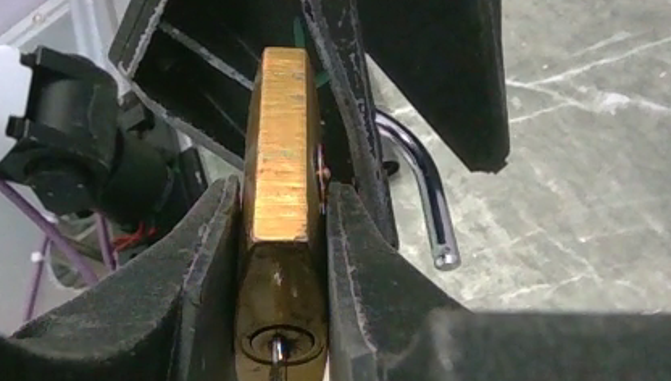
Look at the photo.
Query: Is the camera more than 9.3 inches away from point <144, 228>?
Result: yes
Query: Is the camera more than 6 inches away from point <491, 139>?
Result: yes
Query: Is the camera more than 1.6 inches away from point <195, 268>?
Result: yes
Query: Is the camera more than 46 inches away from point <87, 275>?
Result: no
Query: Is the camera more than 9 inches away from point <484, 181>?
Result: yes
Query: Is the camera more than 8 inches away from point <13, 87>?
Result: yes
